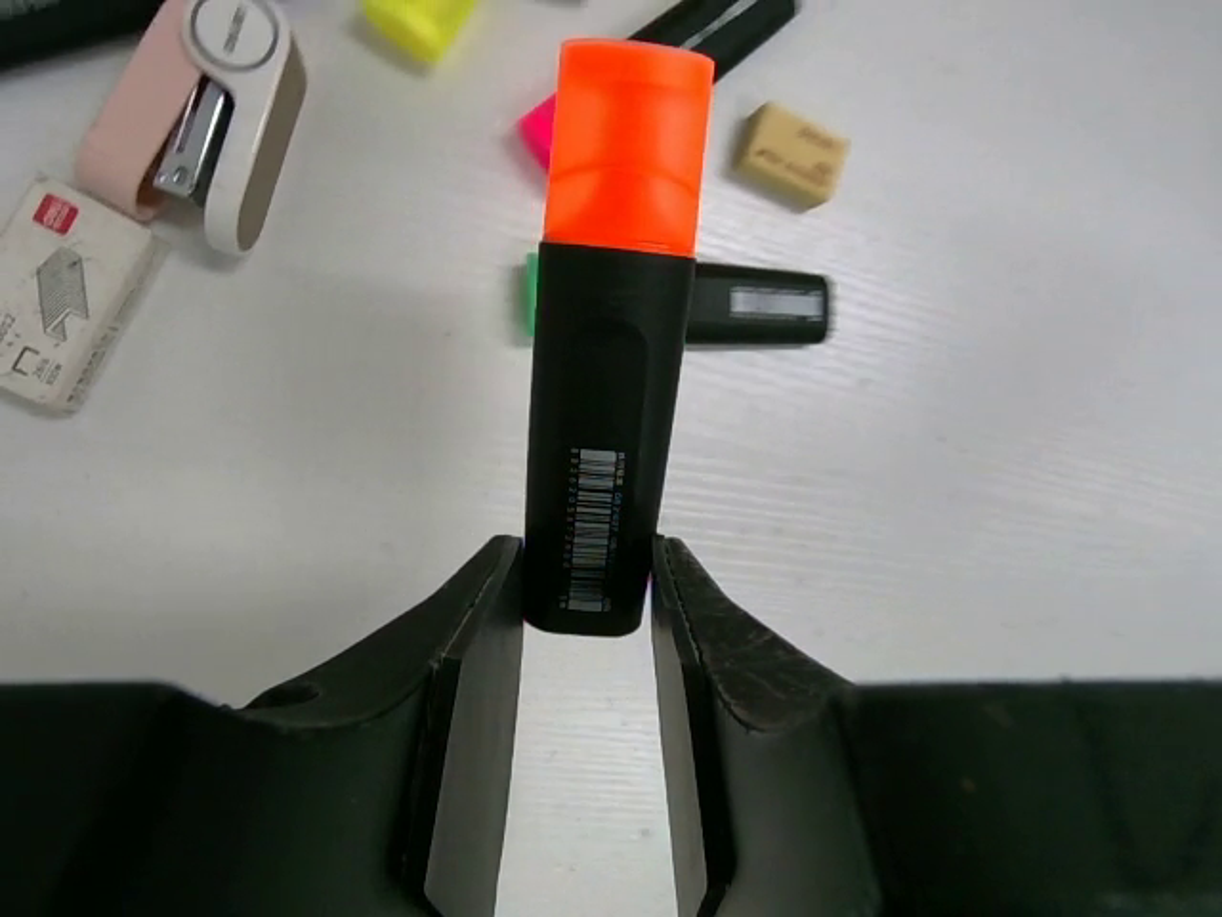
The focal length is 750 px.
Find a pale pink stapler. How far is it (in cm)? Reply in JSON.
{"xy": [201, 115], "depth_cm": 19.2}
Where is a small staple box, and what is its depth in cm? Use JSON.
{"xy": [67, 287], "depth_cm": 19.2}
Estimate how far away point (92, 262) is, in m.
0.194
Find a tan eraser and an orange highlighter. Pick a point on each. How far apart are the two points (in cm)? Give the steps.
Tan eraser: pixel (791, 153), depth ≈ 24.6 cm
Orange highlighter: pixel (608, 383), depth ≈ 13.0 cm
Offset across the image ≈ 10.7 cm
Depth offset = 24.6 − 13.0 = 11.6 cm
Straight-line distance = √(offset across the image² + depth offset²) = √(10.7² + 11.6²) = 15.8 cm
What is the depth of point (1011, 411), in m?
0.289
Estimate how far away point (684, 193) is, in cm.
12.3
